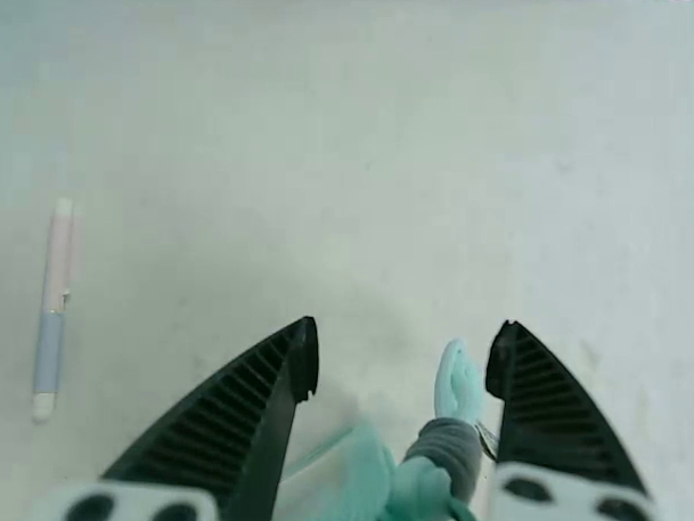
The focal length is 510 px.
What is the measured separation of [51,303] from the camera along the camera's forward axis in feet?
1.018

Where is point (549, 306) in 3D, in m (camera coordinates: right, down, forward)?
(0.114, 0.026, 0.287)

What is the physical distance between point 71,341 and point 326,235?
0.530 feet

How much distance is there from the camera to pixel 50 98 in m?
0.347

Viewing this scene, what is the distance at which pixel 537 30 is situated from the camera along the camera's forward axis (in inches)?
12.94

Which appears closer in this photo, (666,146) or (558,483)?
(558,483)

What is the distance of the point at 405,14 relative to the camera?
34.0cm

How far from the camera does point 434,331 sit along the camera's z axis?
0.946 feet

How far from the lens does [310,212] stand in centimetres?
31.2

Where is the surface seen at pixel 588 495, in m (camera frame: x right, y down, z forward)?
(0.034, 0.033, 0.073)

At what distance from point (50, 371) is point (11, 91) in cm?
19.4

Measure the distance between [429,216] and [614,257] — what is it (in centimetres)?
10.7

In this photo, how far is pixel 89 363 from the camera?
0.300 m

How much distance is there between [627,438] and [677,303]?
7.9 cm

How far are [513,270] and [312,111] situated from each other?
0.521ft

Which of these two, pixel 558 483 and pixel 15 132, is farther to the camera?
pixel 15 132

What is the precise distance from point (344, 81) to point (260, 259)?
12.8 centimetres

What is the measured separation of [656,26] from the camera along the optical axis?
322 mm

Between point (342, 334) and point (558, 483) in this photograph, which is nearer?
point (558, 483)

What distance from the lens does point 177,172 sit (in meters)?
0.326

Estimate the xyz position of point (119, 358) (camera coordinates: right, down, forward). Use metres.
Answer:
(-0.131, 0.057, 0.299)
